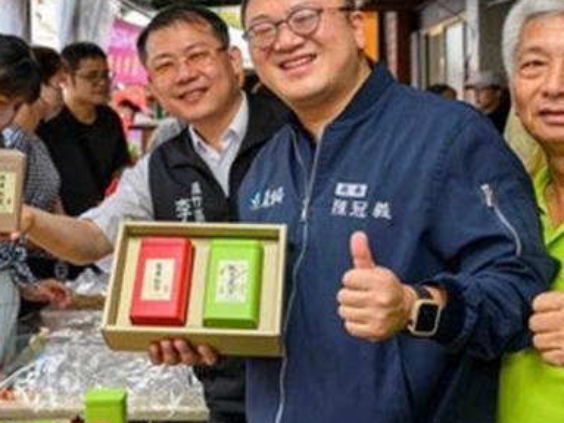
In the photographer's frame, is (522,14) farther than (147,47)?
No

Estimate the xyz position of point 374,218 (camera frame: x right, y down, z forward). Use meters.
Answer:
(0.15, 0.01, 1.64)

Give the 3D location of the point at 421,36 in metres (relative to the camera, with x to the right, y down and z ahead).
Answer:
(1.59, -1.98, 12.04)

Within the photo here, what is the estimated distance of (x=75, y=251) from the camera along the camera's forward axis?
2.39 meters

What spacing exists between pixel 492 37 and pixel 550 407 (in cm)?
703

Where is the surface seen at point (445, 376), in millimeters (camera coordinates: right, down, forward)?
(252, 255, 1585)

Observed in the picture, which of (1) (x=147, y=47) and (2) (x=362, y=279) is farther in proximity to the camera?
(1) (x=147, y=47)

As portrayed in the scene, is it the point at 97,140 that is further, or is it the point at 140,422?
the point at 97,140

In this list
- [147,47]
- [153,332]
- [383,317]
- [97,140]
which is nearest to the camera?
[383,317]

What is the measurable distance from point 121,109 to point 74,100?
3286mm

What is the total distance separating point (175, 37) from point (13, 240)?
90 centimetres

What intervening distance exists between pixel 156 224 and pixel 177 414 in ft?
2.95

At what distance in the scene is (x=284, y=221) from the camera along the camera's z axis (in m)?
1.76

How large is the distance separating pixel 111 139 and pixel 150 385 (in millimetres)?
2181

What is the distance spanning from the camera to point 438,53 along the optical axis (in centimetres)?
1126

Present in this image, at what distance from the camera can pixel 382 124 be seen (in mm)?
1724

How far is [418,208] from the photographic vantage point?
162cm

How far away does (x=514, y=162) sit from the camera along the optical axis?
165 cm

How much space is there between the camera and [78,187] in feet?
14.9

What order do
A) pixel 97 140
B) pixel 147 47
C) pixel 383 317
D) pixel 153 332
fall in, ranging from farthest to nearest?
pixel 97 140, pixel 147 47, pixel 153 332, pixel 383 317

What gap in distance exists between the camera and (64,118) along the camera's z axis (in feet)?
15.2

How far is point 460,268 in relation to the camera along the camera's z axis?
5.25 feet

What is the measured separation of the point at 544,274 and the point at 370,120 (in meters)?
0.40
